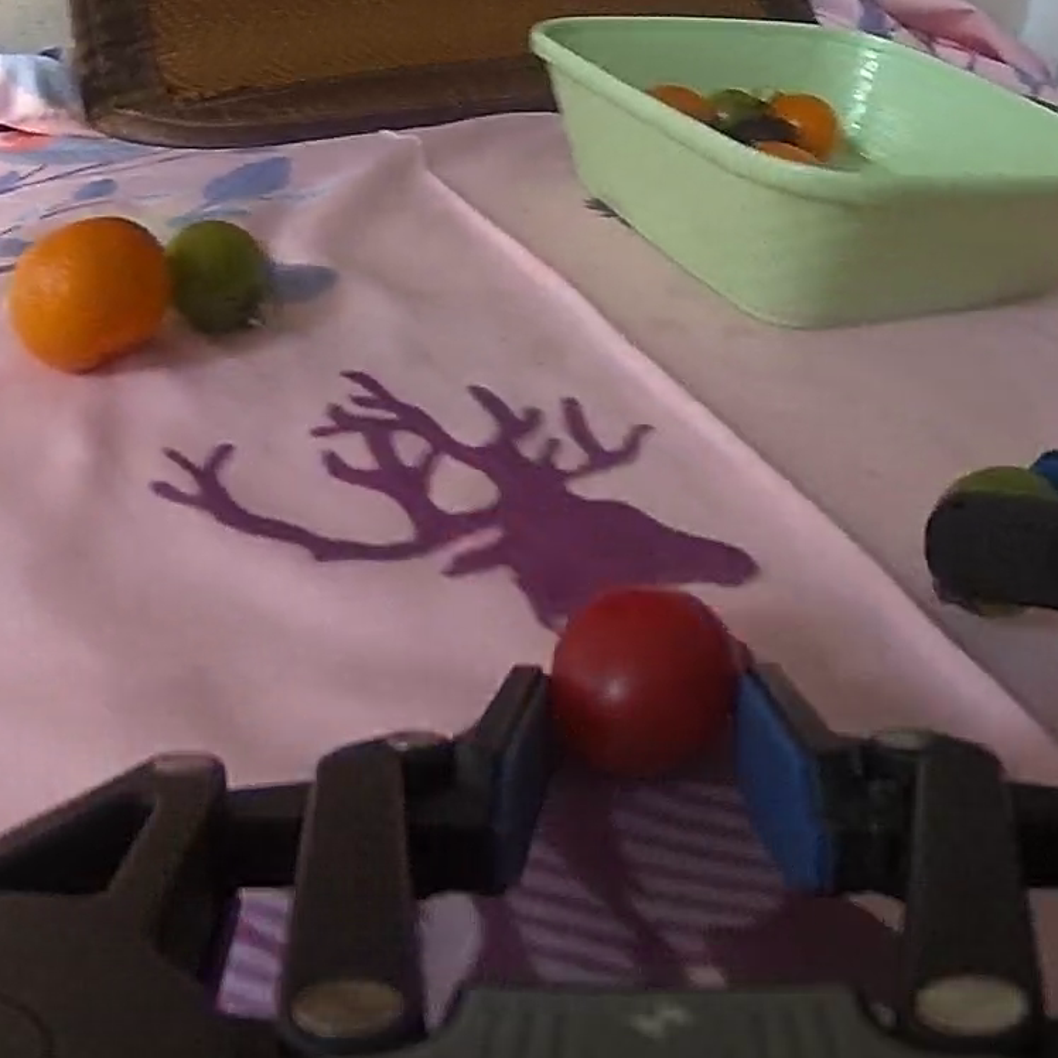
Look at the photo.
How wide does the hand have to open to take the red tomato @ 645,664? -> From the image, the width of the red tomato @ 645,664 is estimated at 2.6 cm.
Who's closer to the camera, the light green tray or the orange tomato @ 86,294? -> The nearer to the camera, of the light green tray and the orange tomato @ 86,294, is the orange tomato.
